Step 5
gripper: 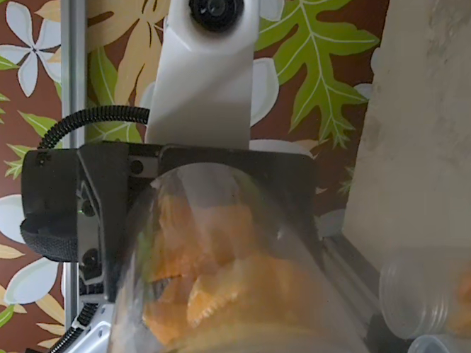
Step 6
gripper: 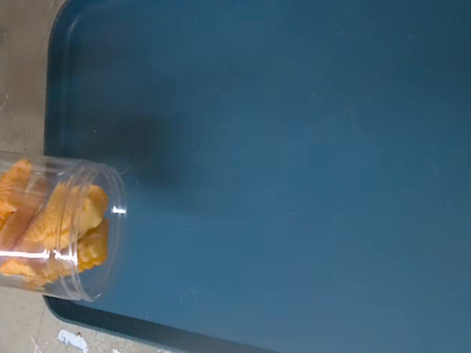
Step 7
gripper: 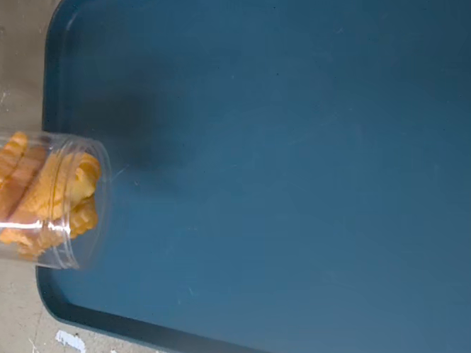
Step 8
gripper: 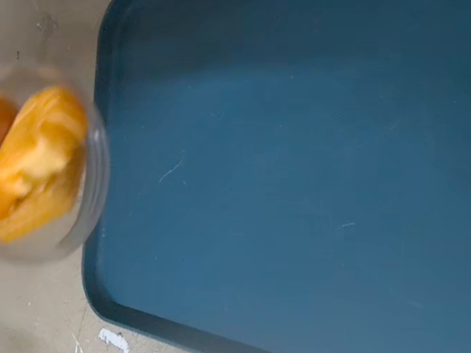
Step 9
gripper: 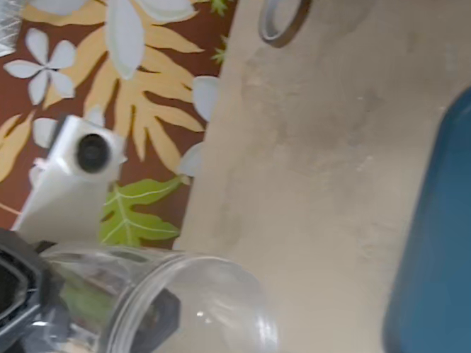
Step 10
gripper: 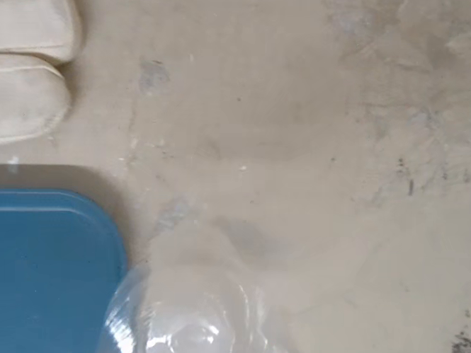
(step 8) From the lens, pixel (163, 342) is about 31.2 centimetres away.
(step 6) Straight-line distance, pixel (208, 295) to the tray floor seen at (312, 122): 10.9 centimetres.
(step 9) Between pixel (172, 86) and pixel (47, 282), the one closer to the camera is pixel (47, 282).
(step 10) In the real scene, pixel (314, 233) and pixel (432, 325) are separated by 7.8 centimetres, point to point.
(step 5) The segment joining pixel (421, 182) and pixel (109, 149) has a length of 44.2 centimetres.
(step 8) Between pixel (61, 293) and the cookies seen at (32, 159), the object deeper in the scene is pixel (61, 293).
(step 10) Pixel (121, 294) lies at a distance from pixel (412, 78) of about 18.8 centimetres.
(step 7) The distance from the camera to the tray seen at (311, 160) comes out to 24.9 centimetres.
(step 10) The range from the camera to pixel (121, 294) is 23.2 centimetres.
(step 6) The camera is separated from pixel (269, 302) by 25.6 centimetres.
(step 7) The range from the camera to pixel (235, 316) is 26.3 centimetres.
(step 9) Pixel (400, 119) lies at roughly 45.6 centimetres from the camera.
